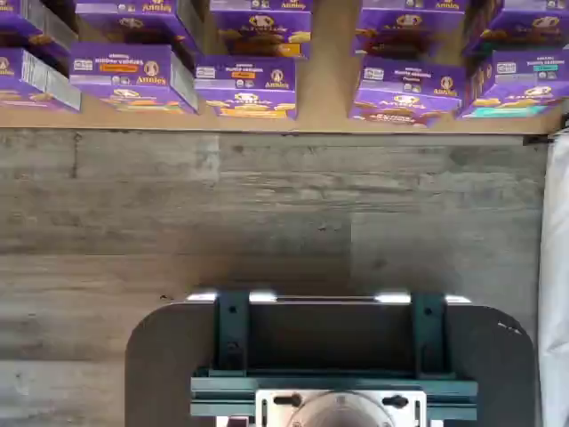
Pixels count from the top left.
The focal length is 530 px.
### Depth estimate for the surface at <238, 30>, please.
Around 78.3 cm.

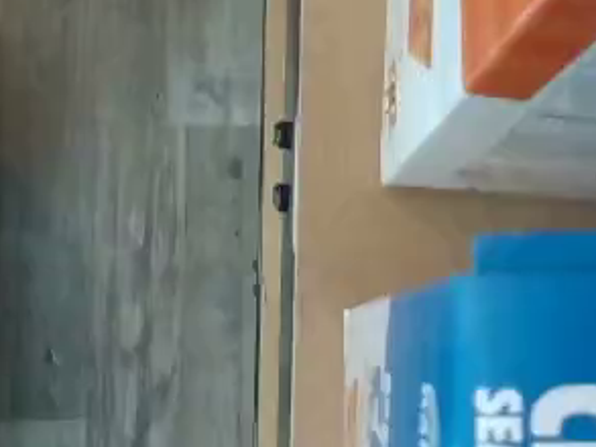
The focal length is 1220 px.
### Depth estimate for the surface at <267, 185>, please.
Around 99.3 cm.

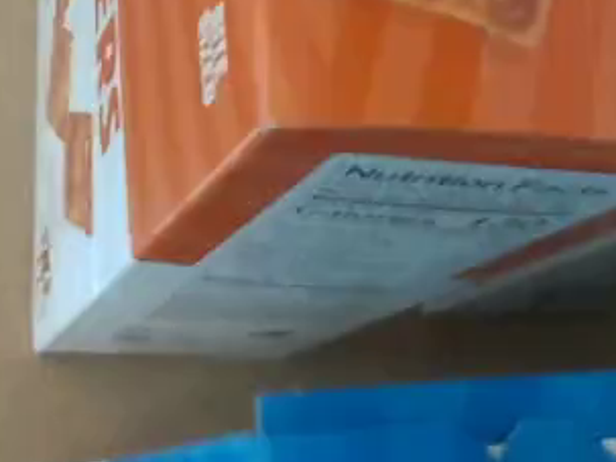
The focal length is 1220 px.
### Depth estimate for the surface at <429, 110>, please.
Around 15.1 cm.

